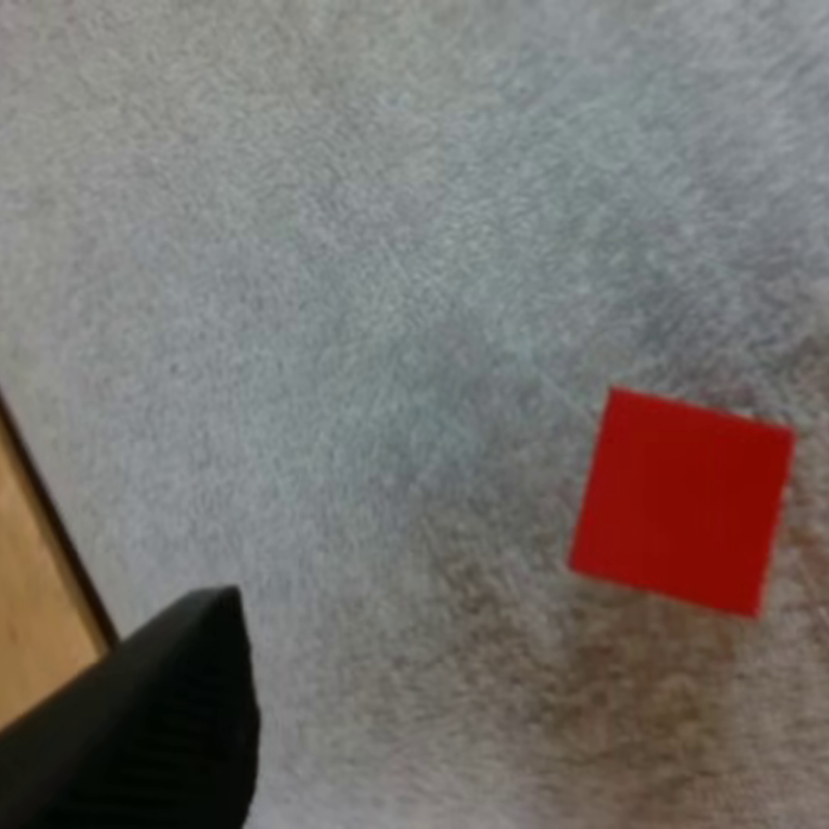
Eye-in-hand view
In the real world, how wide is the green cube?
no green cube in this image

